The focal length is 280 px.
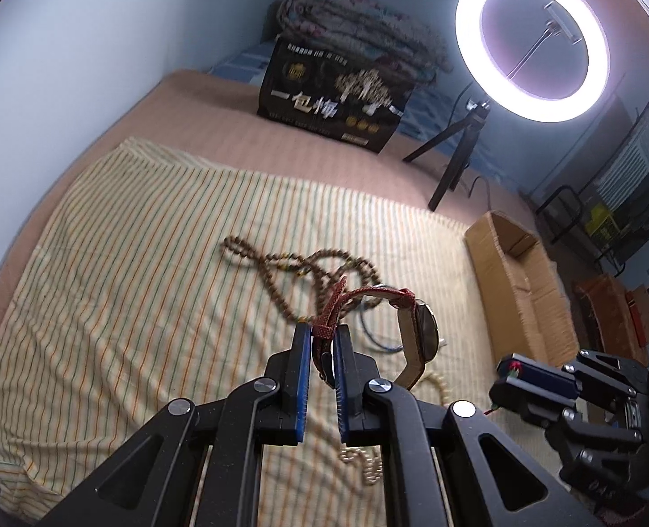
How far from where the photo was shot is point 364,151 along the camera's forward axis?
0.46 m

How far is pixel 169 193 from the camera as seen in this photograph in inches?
10.22

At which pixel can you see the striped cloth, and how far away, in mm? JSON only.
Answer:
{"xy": [140, 271], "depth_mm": 208}

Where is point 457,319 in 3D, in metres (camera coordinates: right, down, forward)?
(0.162, 0.068, 0.302)

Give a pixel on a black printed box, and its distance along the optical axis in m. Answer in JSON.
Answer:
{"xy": [332, 101], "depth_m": 0.390}

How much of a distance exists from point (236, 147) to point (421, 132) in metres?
0.54

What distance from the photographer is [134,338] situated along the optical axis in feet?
0.58

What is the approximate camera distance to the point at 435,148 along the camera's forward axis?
620 millimetres

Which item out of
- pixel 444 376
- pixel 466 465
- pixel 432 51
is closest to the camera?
pixel 466 465

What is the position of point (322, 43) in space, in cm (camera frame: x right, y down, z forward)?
(-0.3, -84.8, 81.2)

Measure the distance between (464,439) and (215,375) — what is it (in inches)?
7.37

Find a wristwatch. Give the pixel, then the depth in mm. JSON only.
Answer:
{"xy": [424, 326], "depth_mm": 120}

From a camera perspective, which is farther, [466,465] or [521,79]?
[521,79]

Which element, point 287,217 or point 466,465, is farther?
point 287,217

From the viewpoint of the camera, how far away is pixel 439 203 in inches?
17.68

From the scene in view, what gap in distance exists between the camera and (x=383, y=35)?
30.42 inches

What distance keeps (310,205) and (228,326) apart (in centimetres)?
17.6

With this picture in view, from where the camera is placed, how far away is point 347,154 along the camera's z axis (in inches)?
16.79

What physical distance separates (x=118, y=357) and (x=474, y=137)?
1.731 ft

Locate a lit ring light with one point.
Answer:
(533, 47)

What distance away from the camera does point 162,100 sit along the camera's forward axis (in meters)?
0.35
